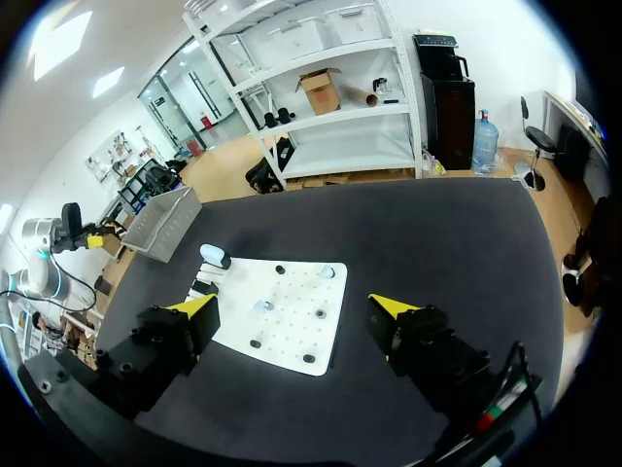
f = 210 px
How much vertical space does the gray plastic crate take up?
approximately 7.8 cm

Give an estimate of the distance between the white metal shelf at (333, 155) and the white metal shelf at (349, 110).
approximately 54.6 cm

